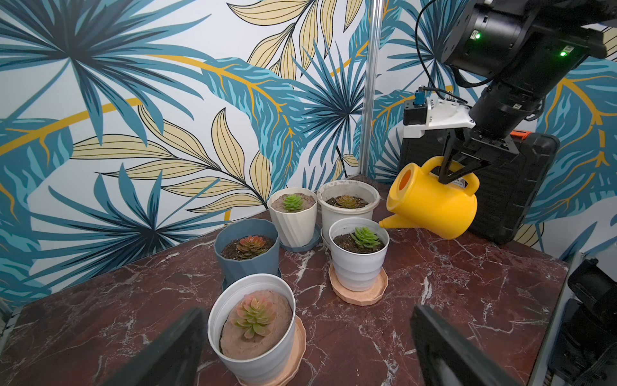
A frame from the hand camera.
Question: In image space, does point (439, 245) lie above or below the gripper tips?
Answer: Above.

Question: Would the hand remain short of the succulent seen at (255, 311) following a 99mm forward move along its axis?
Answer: Yes.

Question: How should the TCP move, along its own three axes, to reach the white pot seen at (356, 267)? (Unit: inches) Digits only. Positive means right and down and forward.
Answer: (+3.9, +9.3, +10.4)

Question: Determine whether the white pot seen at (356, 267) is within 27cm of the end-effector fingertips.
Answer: No.

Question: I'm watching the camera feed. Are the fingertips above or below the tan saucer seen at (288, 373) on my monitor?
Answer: Above.

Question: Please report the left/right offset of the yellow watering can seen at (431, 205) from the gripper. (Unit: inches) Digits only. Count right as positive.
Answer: +8.3

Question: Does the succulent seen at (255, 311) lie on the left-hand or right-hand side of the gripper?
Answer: left

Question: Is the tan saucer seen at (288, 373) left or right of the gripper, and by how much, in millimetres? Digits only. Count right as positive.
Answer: -33

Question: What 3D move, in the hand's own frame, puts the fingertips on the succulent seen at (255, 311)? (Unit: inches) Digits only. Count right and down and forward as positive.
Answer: (-3.2, +8.5, +6.2)

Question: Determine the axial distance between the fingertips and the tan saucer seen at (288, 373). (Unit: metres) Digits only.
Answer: 0.129

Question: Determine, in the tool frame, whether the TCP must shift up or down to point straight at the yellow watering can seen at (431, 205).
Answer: down

